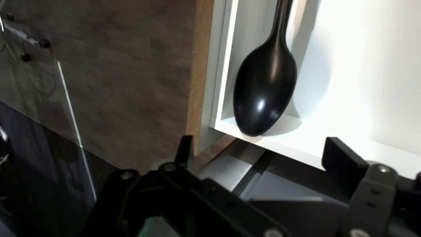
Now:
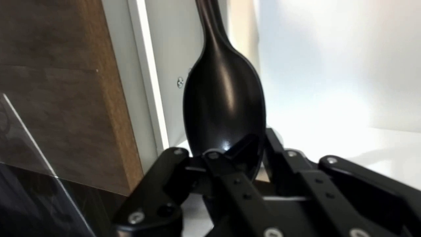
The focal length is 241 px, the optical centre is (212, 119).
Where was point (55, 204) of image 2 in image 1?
[72, 171]
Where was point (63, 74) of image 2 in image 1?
[113, 55]
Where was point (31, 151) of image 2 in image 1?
[65, 118]
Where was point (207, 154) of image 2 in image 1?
on the gripper
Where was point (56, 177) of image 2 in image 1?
[81, 146]
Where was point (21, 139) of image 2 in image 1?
[60, 105]
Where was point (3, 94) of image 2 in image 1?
[57, 61]
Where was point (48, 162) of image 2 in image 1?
[77, 131]
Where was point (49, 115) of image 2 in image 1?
[91, 88]
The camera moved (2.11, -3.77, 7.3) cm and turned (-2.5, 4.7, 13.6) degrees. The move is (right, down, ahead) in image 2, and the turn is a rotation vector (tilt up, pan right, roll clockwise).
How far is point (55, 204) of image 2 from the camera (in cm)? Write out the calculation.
In image 1: (72, 171)
Lens distortion: small
With the camera's turn undone = (72, 171) rotated by (2.5, -4.7, -13.6) degrees = (62, 197)
Shift in x = 62 − 55 = 7 px, too small to triangulate
Estimated depth ≈ 218.6 cm
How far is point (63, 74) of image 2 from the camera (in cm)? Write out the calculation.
In image 1: (113, 55)
Lens distortion: small
With the camera's turn undone = (113, 55) rotated by (2.5, -4.7, -13.6) degrees = (74, 70)
Shift in x = 74 − 63 = 11 px
Pixels from centre = 74 − 212 = -138 px
Depth = (focal length × move right − pixels from centre × move ahead) / shift = (241 × 2.11 − (-138) × 7.3) / 11 = (508.51 − (-1007.4)) / 11 = 1515.91 / 11 = 137.8 cm
